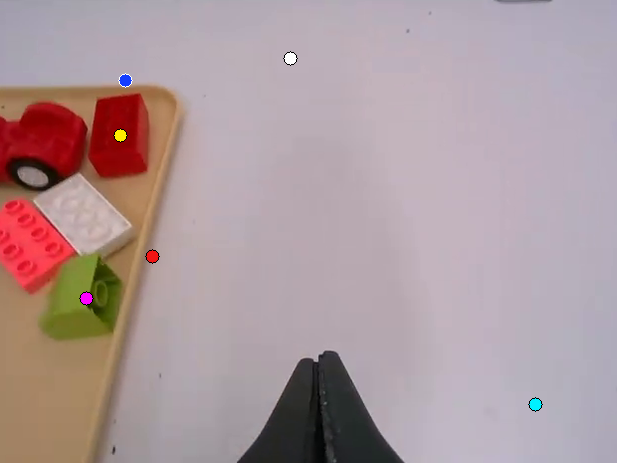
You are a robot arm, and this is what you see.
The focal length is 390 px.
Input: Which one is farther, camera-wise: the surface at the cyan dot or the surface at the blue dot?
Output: The surface at the blue dot sits farther back.
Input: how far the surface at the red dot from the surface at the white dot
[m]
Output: Roughly 0.228 m.
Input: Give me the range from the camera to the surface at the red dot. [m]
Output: I'd say 0.236 m.
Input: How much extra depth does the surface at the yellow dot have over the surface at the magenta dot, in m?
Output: Around 0.064 m, I think.
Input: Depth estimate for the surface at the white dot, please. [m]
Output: Its depth is about 0.361 m.
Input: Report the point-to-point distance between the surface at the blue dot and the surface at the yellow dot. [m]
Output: Around 0.124 m, point to point.
